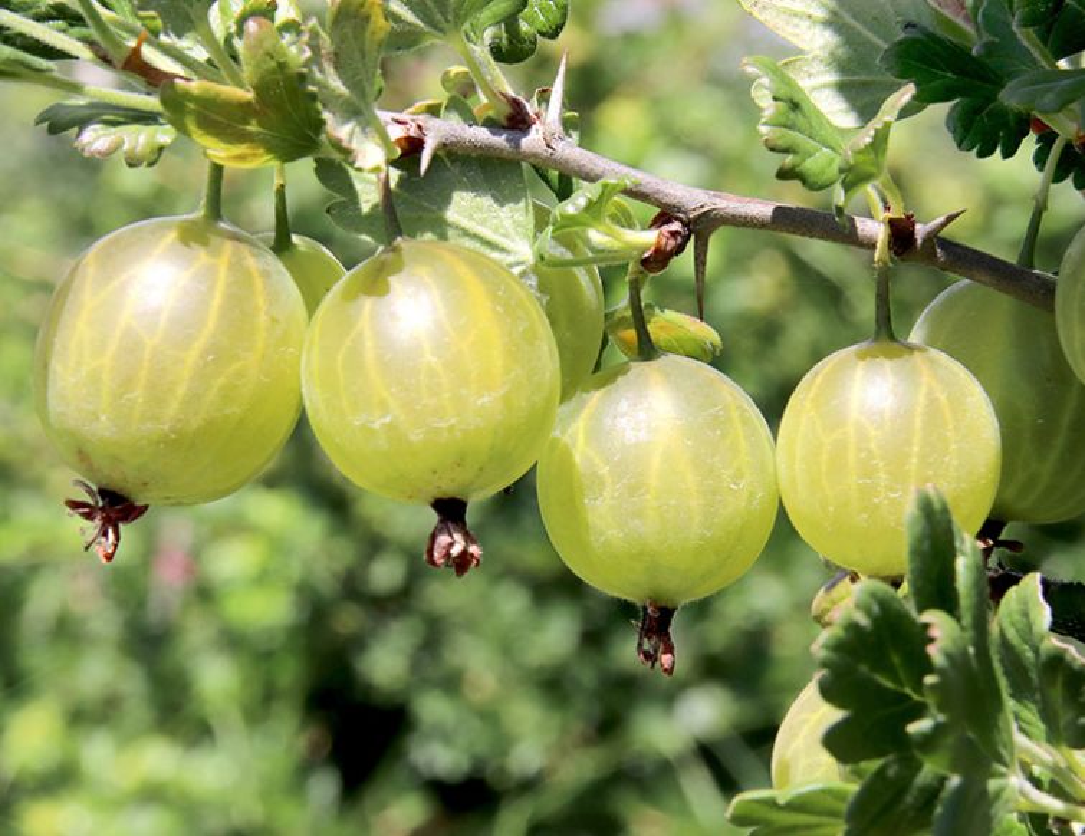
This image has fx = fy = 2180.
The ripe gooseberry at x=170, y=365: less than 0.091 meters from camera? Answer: no
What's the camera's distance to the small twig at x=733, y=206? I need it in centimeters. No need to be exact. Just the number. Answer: 16
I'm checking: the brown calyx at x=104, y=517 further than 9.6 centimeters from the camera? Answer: yes
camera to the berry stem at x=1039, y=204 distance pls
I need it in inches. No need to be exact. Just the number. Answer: 7
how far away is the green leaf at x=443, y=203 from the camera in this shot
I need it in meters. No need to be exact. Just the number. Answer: 0.17
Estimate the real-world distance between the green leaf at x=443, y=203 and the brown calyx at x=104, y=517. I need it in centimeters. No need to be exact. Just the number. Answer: 4
